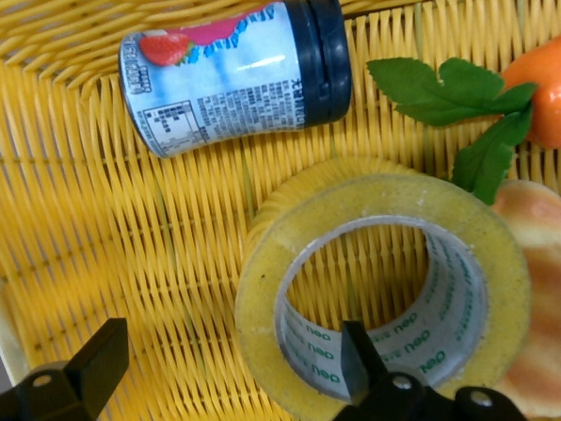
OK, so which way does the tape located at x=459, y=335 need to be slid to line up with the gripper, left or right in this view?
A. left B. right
A

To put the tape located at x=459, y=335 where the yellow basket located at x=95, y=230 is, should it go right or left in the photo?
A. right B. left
B

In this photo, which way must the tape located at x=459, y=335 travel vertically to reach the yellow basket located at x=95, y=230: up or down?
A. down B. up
B

